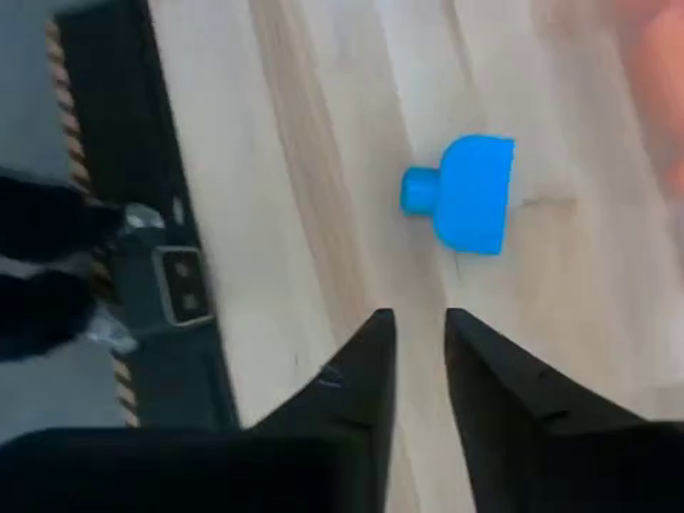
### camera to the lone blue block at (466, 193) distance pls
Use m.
Approximately 0.24 metres

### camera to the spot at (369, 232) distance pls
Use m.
Approximately 0.28 metres

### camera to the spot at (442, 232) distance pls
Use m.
Approximately 0.25 metres

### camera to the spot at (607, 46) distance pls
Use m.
Approximately 0.26 metres

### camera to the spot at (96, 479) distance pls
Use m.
Approximately 0.04 metres

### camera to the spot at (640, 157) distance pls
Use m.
Approximately 0.26 metres

